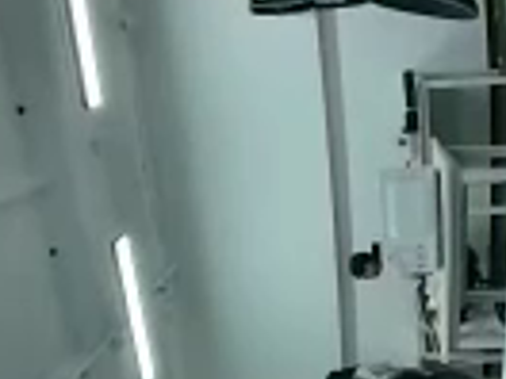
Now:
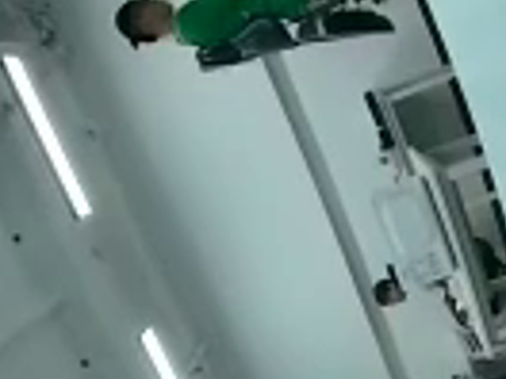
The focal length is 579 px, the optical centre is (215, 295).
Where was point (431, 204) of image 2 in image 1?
[436, 198]
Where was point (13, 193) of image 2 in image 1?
[29, 63]
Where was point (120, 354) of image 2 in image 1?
[90, 252]
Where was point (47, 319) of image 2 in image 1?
[28, 198]
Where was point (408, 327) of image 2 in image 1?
[373, 305]
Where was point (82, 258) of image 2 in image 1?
[79, 148]
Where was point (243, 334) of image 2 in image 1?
[214, 267]
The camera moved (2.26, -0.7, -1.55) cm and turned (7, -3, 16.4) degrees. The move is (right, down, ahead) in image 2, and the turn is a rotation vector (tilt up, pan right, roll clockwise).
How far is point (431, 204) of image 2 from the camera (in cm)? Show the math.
Same point in image 1: (436, 198)
Lens distortion: too large to triangulate
Estimated depth: about 214.3 cm
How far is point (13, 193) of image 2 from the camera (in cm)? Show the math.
Same point in image 1: (29, 63)
Lens distortion: too large to triangulate
Estimated depth: about 385.4 cm
